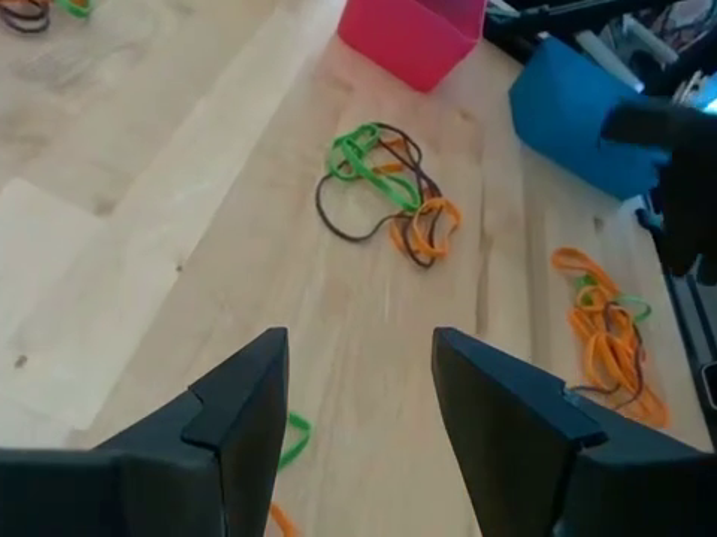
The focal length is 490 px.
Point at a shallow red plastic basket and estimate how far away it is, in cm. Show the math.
Location: (414, 35)
Endpoints: (350, 46), (474, 46)
Span in the image = 474 - 350 = 124 px
Real span ~ 11.4 cm
Distance from the camera = focal length * real span / span in the image = 490 * 11.4 / 124 = 45.0 cm
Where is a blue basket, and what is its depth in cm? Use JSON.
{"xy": [563, 91], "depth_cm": 47.1}
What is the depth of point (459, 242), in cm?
37.3
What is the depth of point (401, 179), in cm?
36.7
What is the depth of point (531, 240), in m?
0.420
